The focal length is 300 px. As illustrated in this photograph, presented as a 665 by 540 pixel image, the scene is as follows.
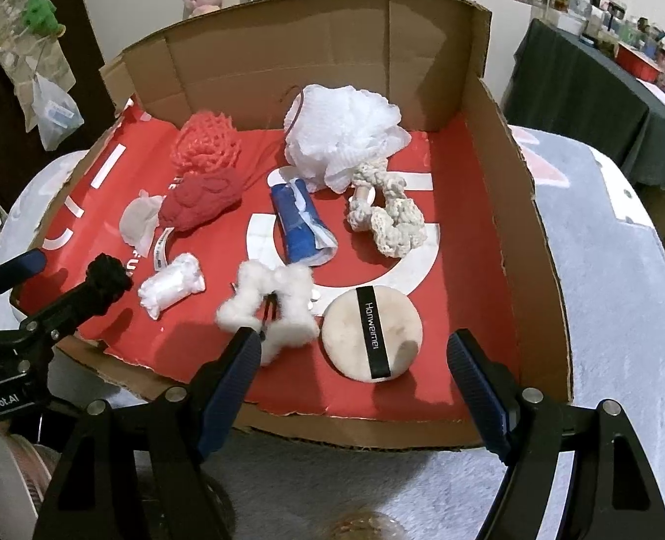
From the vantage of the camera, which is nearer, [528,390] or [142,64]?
[528,390]

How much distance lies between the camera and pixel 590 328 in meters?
0.15

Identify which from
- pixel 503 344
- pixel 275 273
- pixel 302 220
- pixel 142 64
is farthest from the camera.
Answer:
pixel 142 64

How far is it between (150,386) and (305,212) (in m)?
0.14

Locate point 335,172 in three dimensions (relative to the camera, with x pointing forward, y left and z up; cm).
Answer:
(19.8, -0.2, 6.6)

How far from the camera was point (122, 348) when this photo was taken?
163 millimetres

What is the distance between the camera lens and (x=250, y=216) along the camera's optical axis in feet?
0.73

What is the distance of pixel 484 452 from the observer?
12.7 centimetres

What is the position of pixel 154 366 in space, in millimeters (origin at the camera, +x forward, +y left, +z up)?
(159, 111, -61)

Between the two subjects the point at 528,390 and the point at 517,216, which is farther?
the point at 517,216

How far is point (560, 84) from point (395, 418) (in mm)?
991

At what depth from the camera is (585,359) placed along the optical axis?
14.0 centimetres

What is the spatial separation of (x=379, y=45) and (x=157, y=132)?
25.2cm

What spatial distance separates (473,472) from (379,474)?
51mm

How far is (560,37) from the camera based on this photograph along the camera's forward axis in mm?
497

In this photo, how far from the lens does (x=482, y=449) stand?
128 millimetres

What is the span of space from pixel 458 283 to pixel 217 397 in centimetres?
15.0

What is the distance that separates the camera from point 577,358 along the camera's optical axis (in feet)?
0.47

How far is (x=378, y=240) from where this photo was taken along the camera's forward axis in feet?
0.55

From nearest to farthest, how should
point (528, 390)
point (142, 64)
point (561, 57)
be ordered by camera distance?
point (528, 390)
point (142, 64)
point (561, 57)

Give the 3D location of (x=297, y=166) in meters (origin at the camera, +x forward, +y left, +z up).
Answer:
(0.214, 0.027, 0.076)

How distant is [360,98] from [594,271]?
0.22 metres

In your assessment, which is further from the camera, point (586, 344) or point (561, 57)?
point (561, 57)
